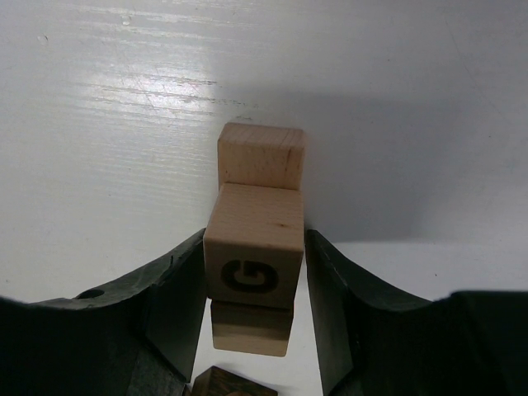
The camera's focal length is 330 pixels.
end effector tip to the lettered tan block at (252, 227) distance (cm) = 4.8
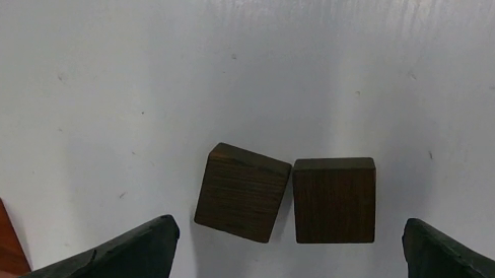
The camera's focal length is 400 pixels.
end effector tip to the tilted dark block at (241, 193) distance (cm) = 2.1
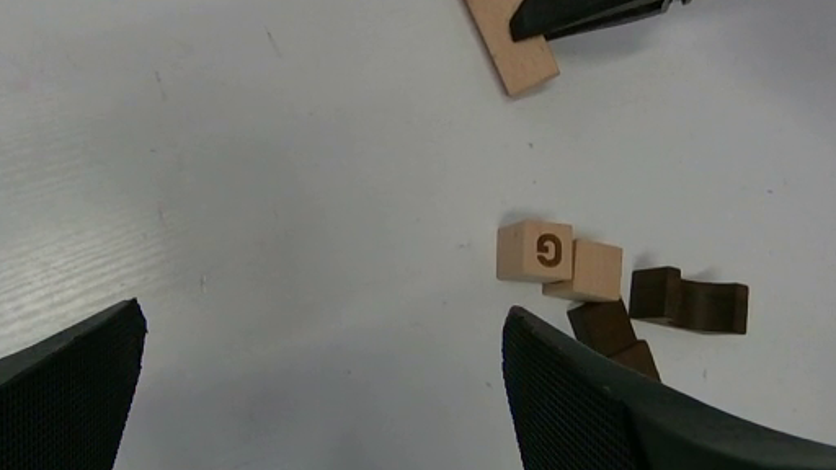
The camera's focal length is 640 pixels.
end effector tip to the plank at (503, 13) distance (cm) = 27.4
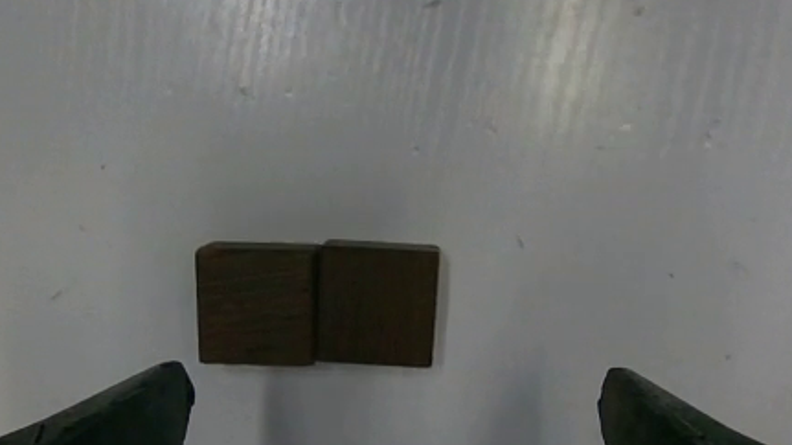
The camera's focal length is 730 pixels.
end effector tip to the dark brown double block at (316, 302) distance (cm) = 4.0
